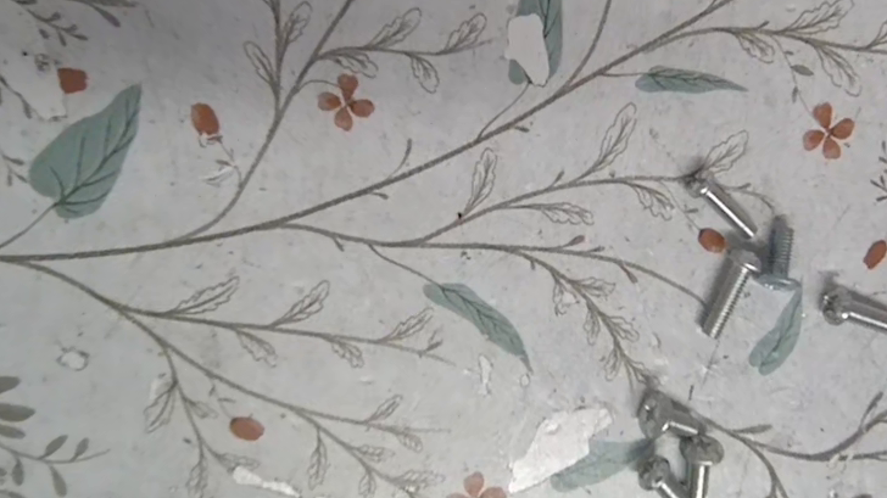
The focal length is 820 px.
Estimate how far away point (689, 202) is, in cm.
21.4
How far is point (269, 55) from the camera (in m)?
0.192
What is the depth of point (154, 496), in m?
0.201
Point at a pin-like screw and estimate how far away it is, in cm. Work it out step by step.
Pixel: (738, 268)
Edge pixels: (708, 333), (748, 251)
Apparent span = √((748 − 708)² + (333 − 251)²) = 91 px
Real span ≈ 2.3 cm
Depth = focal length × real span / apparent span = 820 × 2.3 / 91 = 20.7 cm
